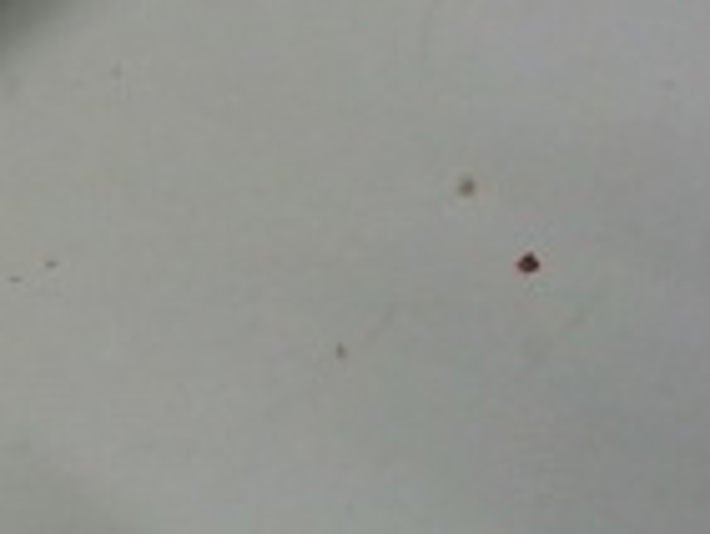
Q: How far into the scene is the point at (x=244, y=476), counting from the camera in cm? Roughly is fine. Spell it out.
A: thirteen centimetres
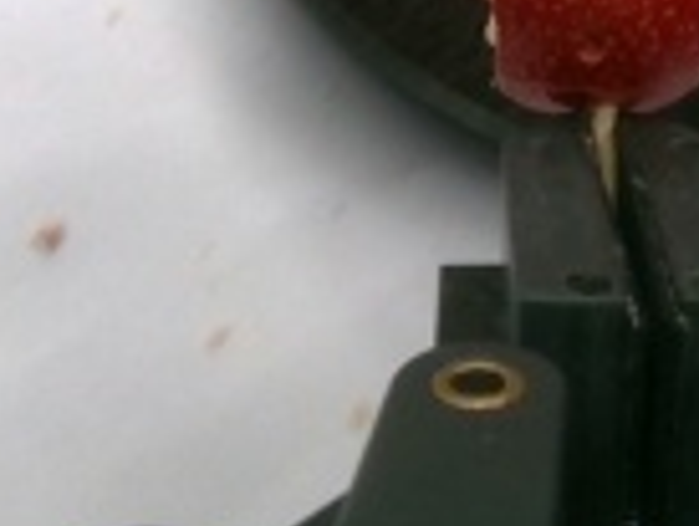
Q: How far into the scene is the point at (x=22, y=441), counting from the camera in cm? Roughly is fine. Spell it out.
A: sixteen centimetres
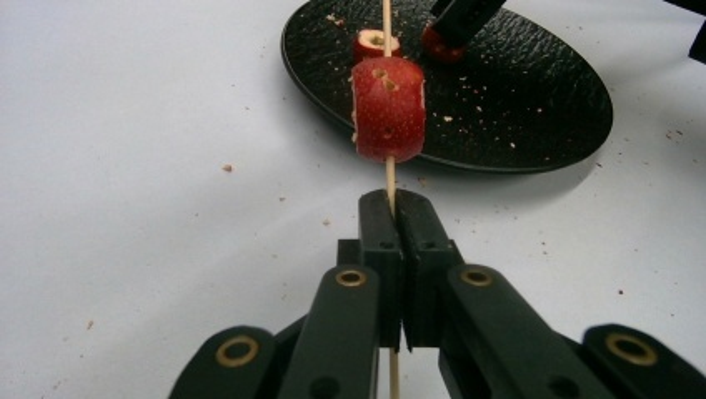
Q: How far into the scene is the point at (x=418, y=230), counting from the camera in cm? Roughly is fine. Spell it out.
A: eight centimetres
